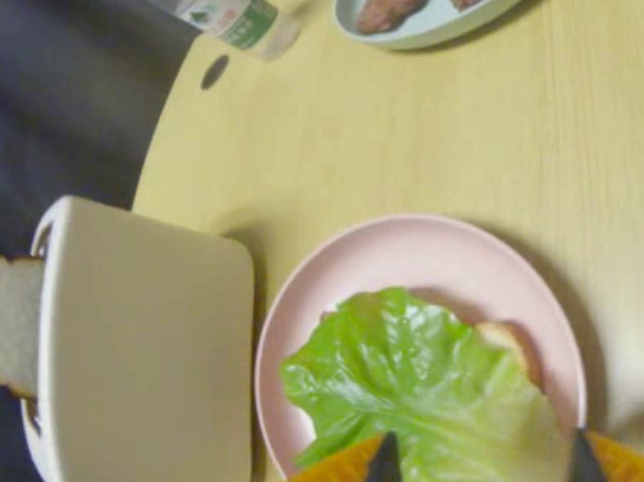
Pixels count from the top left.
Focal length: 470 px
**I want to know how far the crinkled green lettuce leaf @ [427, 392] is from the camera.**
It's 20.5 centimetres away.

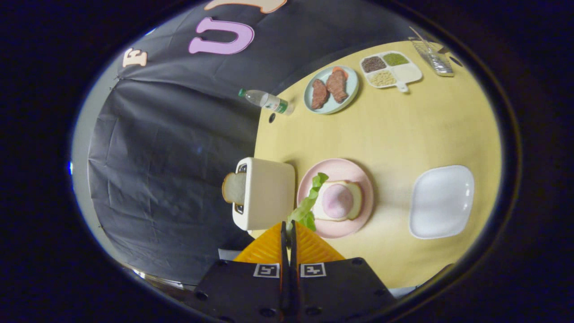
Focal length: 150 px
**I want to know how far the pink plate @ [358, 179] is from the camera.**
It's 29.5 centimetres away.

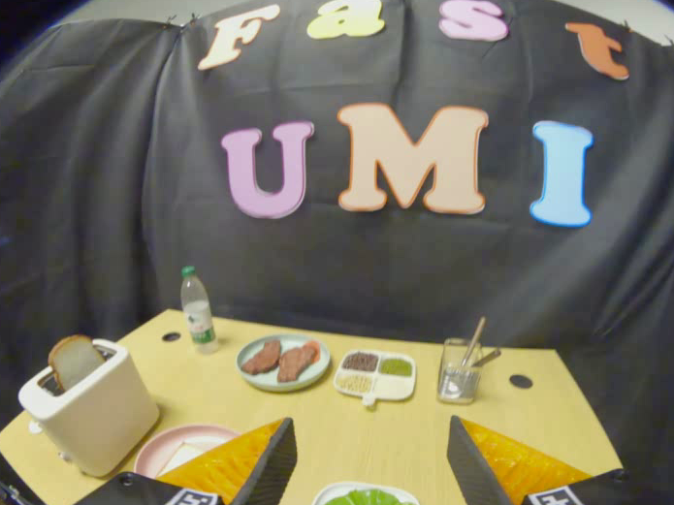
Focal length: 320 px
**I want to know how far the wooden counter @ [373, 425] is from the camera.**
It's 47.4 centimetres away.

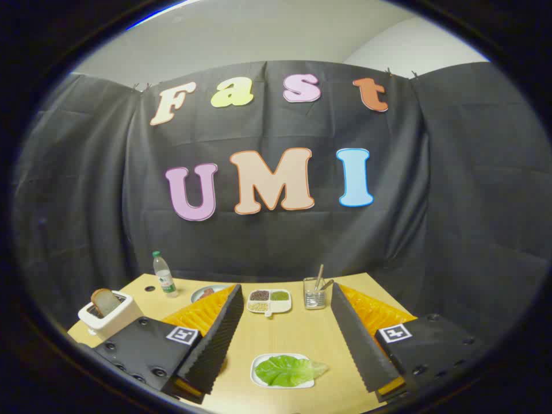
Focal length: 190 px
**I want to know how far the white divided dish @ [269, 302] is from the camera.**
It's 62.5 centimetres away.

